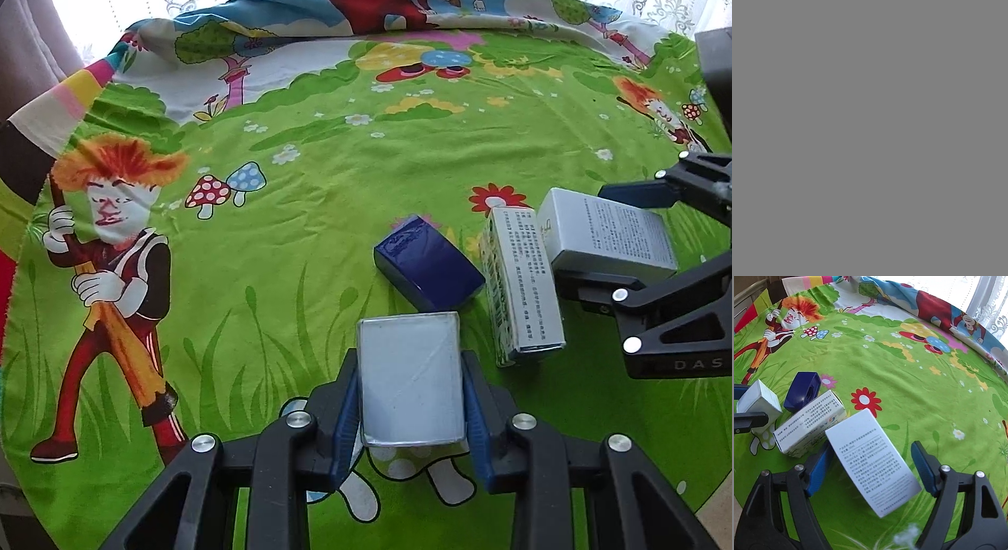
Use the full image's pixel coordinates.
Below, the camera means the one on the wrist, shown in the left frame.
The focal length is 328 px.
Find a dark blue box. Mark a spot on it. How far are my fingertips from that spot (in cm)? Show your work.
Where the fingertips would meet: pixel (408, 357), depth ~ 13.1 cm
Dark blue box: pixel (427, 266), depth ~ 15.0 cm
Ahead = object depth - fingertip depth = 15.0 - 13.1 = 1.9 cm
Right of the fingertips ~ 0.9 cm
Down from the fingertips ~ -3.7 cm
Distance = sqrt(ahead**2 + right**2 + down**2) = sqrt(1.9**2 + 0.9**2 + (-3.7)**2) = 4.3 cm
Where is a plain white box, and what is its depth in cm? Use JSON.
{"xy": [409, 377], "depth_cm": 9.8}
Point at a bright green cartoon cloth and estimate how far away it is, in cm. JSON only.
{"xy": [320, 201], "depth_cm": 19.5}
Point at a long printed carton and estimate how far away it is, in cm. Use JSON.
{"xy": [521, 288], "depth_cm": 13.7}
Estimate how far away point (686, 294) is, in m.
0.097
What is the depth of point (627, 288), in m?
0.121
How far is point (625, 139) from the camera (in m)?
0.249
